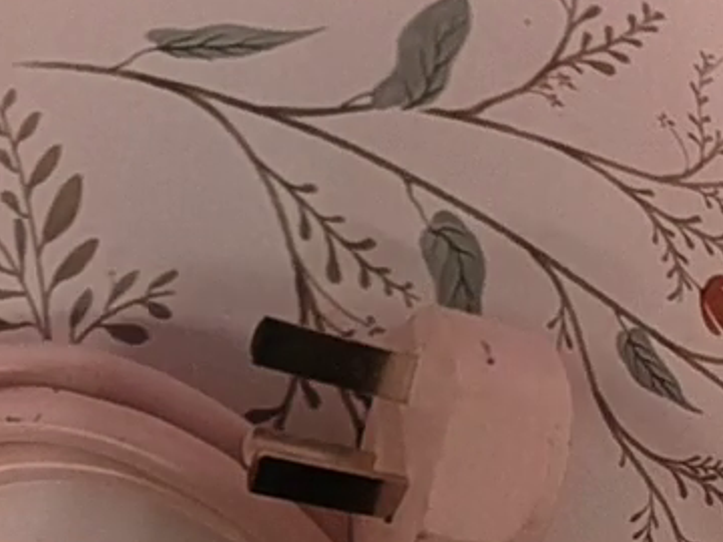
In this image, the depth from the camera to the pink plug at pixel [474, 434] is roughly 6.9 cm.
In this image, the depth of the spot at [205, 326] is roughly 10.5 cm.
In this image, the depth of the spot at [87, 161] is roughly 10.4 cm.
